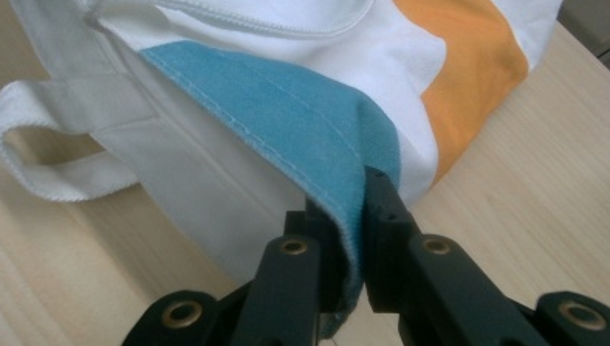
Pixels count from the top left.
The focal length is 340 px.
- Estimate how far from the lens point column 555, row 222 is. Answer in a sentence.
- Point column 555, row 222 sits about 22.8 centimetres away.
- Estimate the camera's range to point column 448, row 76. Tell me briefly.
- 21.0 centimetres.
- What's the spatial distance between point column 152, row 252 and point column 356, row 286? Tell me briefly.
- approx 8.6 centimetres
